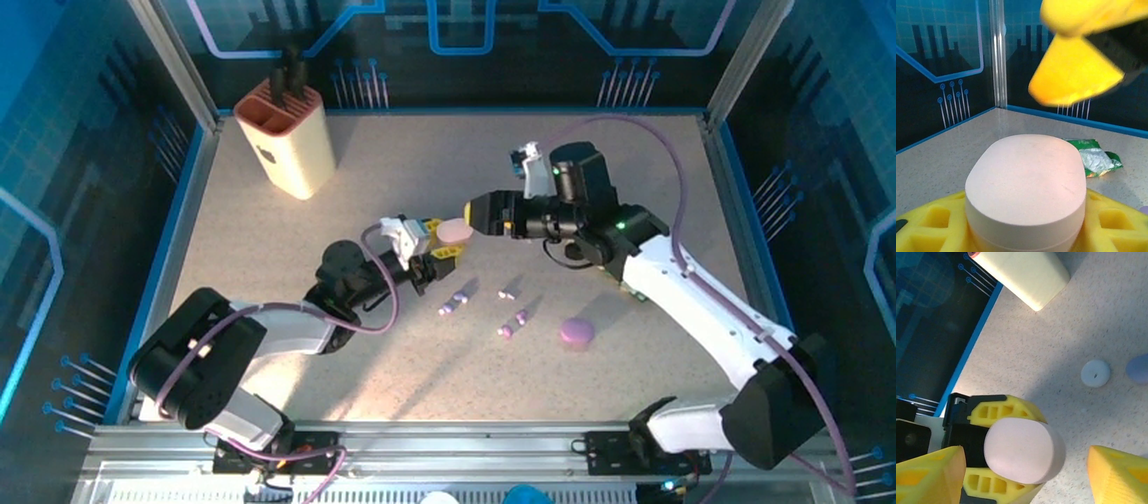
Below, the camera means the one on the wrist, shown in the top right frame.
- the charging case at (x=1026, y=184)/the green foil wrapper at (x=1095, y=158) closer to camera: charging case
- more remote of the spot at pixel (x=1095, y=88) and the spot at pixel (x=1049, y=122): spot at pixel (x=1049, y=122)
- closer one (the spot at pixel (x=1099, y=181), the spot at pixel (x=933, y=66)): spot at pixel (x=1099, y=181)
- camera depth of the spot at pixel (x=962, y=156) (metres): 0.499
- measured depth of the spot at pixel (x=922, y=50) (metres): 0.557
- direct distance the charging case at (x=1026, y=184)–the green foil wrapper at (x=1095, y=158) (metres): 0.406
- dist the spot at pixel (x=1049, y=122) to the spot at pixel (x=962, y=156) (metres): 0.309
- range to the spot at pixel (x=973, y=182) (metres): 0.062
